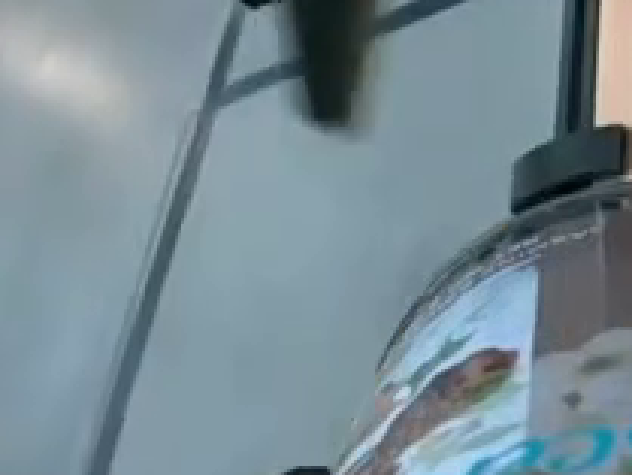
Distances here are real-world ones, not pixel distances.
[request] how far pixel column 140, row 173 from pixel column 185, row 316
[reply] Approximately 0.58 m
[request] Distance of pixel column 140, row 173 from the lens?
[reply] Approximately 2.61 m
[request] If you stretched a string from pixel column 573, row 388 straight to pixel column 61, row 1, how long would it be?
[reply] Approximately 3.66 m
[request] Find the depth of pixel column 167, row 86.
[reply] Approximately 2.77 m
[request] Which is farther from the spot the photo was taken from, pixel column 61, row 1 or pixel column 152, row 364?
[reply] Pixel column 61, row 1
